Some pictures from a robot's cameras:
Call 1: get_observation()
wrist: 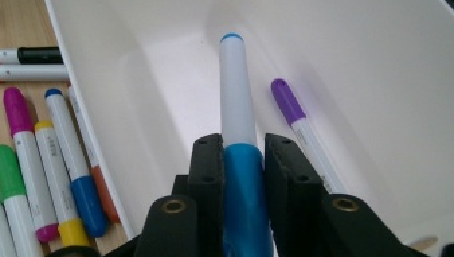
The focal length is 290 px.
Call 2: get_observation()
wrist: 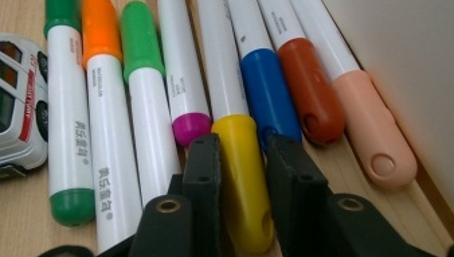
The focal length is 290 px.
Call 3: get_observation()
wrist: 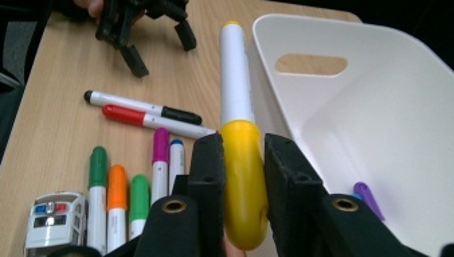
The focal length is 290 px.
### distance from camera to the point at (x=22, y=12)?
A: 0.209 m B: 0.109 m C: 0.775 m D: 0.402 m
D

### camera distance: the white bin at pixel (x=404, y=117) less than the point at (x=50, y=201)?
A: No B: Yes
A

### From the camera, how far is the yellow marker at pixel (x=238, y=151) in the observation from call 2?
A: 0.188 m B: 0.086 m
B

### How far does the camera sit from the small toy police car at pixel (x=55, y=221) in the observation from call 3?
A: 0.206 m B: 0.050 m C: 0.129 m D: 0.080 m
A

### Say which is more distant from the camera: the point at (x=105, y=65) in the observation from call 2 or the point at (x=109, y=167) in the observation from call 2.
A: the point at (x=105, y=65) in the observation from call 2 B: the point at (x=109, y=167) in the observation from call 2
A

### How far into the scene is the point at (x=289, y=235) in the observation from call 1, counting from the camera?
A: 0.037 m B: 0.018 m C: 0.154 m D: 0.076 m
D

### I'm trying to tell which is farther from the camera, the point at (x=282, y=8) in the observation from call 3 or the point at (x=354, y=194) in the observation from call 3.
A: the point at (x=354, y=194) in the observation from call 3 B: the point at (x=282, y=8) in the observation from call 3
B

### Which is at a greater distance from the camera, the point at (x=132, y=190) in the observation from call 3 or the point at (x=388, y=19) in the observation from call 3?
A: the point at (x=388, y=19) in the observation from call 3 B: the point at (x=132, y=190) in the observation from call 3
A

